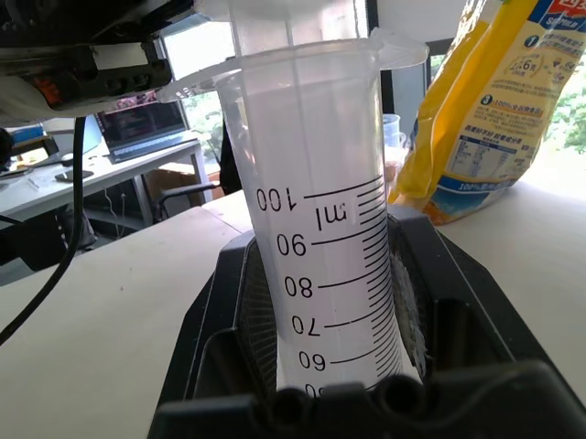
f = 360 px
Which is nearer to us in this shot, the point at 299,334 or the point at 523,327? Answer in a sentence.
The point at 523,327 is closer to the camera.
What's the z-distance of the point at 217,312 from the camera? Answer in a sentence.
That's 66 millimeters.
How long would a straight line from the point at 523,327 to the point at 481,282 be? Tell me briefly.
Straight line: 11 millimeters.
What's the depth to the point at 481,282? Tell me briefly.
Roughly 64 millimeters.
